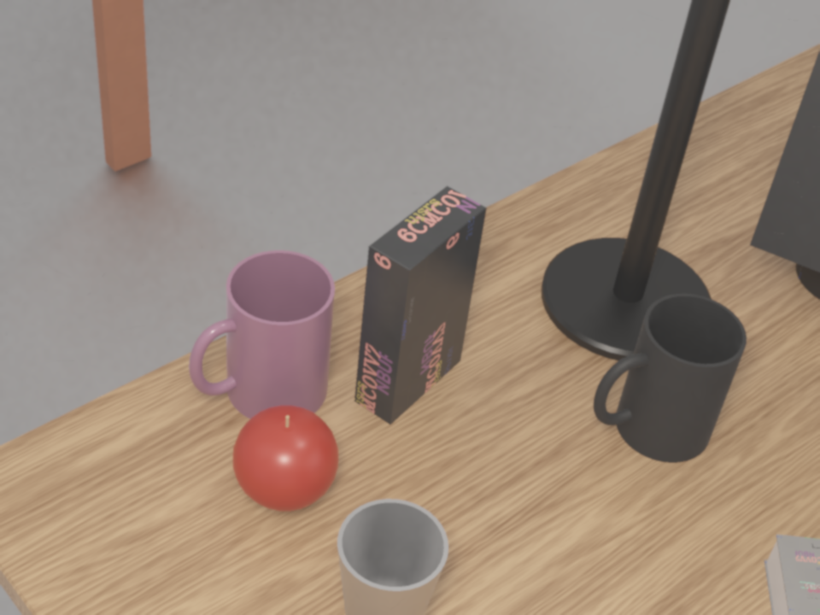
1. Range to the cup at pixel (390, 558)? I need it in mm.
Approx. 941 mm.
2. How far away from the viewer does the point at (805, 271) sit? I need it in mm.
Approx. 1226 mm.
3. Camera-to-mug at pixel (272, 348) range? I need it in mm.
Approx. 1004 mm.
